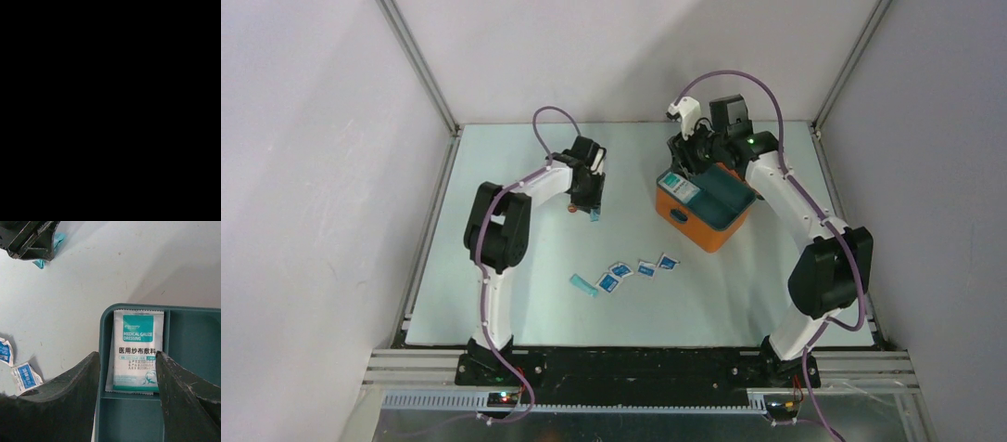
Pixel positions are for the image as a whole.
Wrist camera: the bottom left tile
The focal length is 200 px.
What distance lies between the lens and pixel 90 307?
1.171 feet

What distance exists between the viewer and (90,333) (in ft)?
1.17

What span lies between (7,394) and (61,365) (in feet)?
0.35

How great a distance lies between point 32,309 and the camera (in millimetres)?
365

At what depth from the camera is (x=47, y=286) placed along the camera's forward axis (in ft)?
1.19

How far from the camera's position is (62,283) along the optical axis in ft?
1.19

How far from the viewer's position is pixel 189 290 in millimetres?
344

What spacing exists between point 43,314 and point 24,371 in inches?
4.19

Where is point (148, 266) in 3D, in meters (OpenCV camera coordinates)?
(0.068, -0.116, 0.350)

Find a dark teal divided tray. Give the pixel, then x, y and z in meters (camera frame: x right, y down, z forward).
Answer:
[198,332], at (0.108, 0.001, 0.233)

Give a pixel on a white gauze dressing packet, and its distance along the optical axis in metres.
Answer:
(137, 350), 0.233 metres

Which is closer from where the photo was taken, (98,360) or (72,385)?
(72,385)

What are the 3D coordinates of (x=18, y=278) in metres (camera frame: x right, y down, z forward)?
(-0.163, -0.094, 0.368)

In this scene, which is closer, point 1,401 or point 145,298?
point 1,401

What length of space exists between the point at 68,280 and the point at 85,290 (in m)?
0.04

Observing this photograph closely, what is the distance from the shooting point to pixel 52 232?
11.28 inches

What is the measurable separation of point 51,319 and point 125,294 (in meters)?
0.14

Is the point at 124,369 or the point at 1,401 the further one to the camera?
the point at 124,369

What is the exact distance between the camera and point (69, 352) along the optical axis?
1.176ft
